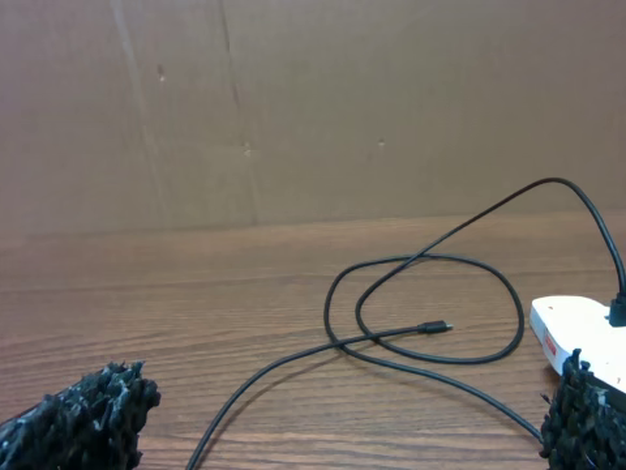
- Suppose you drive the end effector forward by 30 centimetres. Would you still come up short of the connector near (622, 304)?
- no
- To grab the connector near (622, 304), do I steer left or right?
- right
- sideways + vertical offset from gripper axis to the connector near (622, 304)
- right: 18.4 centimetres, down: 9.2 centimetres
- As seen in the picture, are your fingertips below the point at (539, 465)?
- no
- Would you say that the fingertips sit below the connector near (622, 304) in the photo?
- yes
